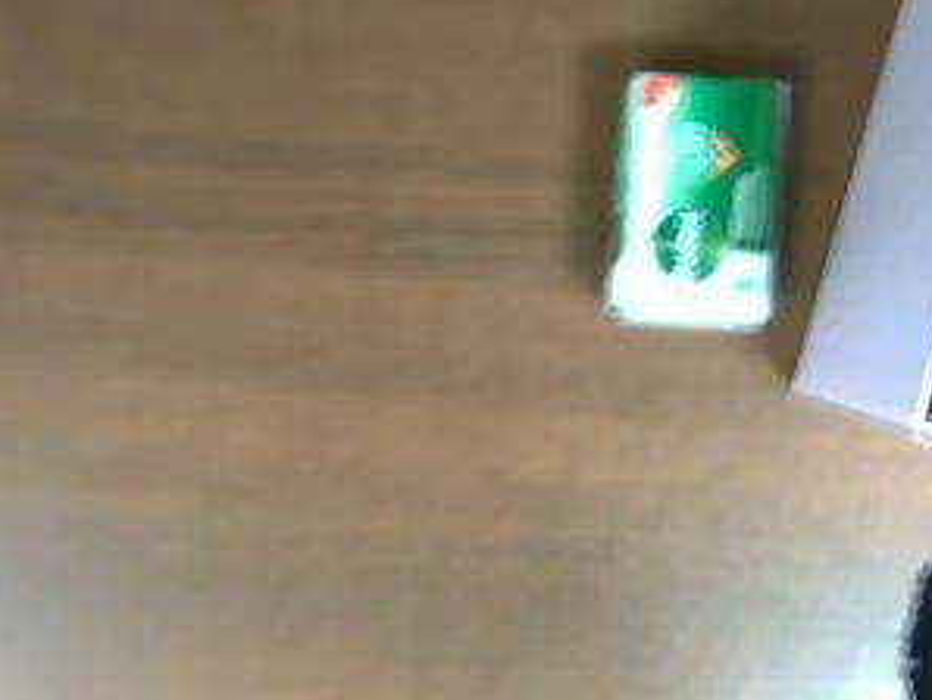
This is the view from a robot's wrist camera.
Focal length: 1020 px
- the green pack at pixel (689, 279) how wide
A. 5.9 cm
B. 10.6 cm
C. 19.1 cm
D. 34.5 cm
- A. 5.9 cm
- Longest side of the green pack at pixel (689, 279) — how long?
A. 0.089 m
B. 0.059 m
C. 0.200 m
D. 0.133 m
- A. 0.089 m
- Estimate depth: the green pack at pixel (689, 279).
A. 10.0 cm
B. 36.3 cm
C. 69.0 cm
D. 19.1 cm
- B. 36.3 cm
